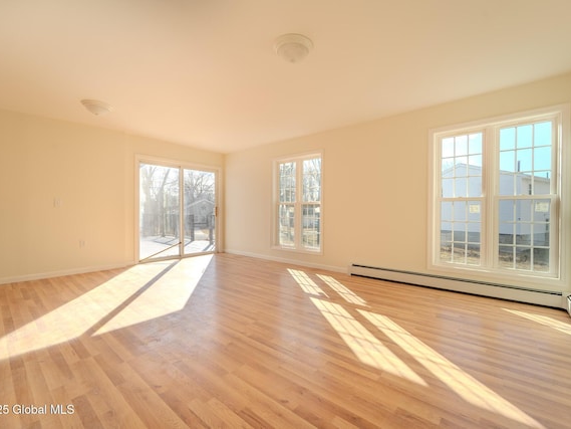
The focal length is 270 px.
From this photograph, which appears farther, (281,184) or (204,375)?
(281,184)

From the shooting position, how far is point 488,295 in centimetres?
328

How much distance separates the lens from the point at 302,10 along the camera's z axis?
6.63ft

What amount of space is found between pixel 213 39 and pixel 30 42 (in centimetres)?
163

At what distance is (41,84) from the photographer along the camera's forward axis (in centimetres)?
326

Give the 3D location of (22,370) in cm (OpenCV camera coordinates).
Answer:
(-181, 107, 189)

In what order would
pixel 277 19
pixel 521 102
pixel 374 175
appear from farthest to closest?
1. pixel 374 175
2. pixel 521 102
3. pixel 277 19

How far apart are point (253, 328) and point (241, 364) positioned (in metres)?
0.58

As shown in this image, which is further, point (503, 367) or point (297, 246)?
point (297, 246)

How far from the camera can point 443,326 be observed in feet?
8.22

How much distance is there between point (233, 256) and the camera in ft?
20.9

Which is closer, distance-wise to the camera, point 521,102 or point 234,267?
point 521,102

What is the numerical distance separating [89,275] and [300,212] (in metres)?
3.88

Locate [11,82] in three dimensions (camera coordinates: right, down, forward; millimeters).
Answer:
(-3199, -1540, 3213)

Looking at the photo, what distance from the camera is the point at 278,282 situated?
408 cm

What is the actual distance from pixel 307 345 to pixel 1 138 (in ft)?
17.2

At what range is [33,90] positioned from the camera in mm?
3427

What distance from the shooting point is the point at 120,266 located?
522 cm

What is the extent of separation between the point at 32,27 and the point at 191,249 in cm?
483

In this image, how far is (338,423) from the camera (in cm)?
137

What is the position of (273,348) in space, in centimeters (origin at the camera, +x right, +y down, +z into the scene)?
(-9, 107, 214)

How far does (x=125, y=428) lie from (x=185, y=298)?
6.72 feet

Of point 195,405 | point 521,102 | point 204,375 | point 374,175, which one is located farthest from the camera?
point 374,175
